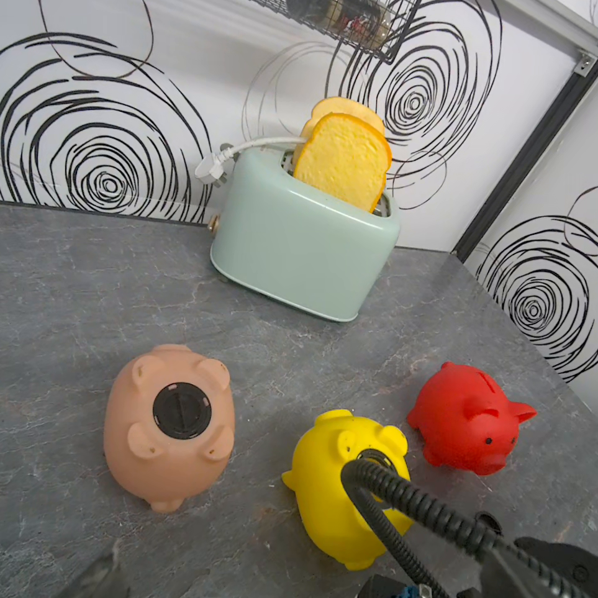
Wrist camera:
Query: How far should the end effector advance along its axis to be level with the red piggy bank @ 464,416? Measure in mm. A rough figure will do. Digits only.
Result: 302
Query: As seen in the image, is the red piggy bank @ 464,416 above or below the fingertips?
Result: above
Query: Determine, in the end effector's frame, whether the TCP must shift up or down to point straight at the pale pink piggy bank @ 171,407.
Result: down
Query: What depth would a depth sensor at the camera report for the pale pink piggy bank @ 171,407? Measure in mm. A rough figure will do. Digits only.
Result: 318
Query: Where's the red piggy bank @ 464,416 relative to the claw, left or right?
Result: right
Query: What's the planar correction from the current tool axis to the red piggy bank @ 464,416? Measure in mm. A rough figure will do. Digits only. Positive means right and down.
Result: 176, 193
